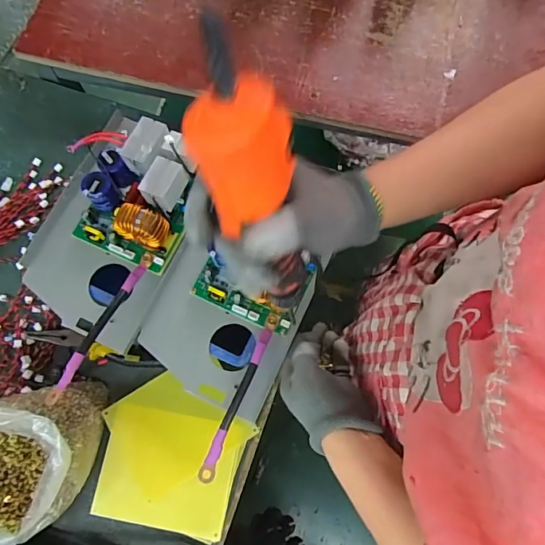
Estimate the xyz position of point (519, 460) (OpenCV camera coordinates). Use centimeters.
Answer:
(10.5, 8.0, 18.8)

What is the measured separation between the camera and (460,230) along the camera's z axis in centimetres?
41.5

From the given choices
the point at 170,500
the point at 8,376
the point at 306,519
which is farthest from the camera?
the point at 306,519

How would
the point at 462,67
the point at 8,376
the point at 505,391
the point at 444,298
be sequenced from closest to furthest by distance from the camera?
the point at 505,391 < the point at 444,298 < the point at 8,376 < the point at 462,67

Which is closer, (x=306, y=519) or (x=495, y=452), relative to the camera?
(x=495, y=452)

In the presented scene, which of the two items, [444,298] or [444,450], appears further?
[444,298]

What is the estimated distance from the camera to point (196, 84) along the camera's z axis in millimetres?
636

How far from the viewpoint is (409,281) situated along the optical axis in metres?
0.41

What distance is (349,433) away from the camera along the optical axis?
14.86 inches

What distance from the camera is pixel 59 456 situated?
0.44 m

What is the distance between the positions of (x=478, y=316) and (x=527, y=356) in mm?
61

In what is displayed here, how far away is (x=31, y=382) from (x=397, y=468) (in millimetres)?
466

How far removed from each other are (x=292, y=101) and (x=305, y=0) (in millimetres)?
183

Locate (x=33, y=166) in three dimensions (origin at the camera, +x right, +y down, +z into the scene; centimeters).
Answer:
(-35.7, -15.7, 66.4)

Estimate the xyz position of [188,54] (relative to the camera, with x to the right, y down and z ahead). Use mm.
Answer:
(-122, -317, 648)

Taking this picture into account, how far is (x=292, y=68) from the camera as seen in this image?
2.108ft

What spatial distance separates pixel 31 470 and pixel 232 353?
0.24 meters

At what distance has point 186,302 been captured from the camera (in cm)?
52.5

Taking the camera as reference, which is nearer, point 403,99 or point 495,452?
point 495,452

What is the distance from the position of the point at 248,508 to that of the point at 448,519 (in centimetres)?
107.4

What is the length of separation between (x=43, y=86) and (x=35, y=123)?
65 millimetres

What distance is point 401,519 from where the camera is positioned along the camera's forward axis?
0.32 m

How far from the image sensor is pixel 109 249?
1.742 ft
